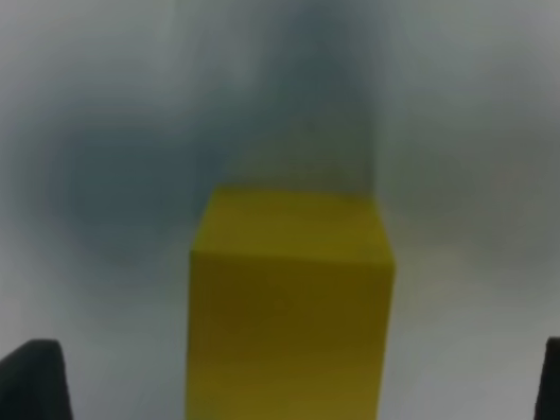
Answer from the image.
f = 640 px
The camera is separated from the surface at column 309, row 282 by 4.8 inches.
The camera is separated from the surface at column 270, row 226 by 5.4 inches.
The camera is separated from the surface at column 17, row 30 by 6.0 inches.
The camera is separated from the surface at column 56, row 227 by 6.6 inches.
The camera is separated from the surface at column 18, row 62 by 6.1 inches.
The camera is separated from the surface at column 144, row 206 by 6.5 inches.
